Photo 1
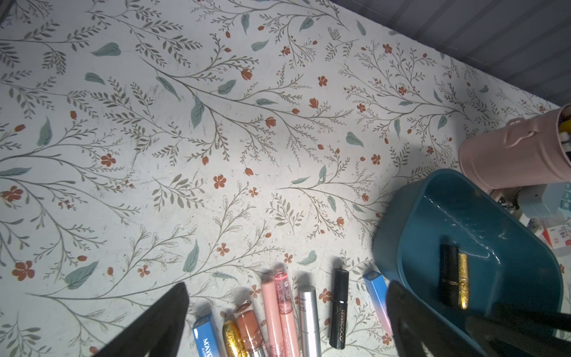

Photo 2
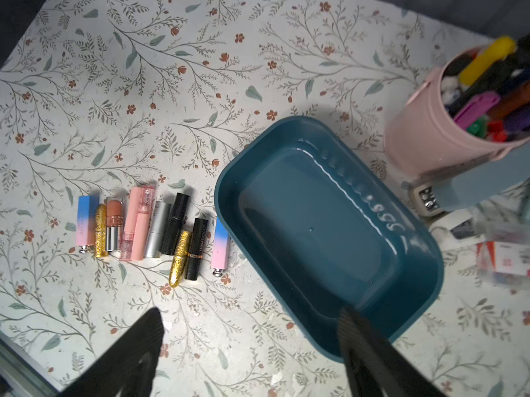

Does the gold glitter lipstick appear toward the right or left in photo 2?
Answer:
left
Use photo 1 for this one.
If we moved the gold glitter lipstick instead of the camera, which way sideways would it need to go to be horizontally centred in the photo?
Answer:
left
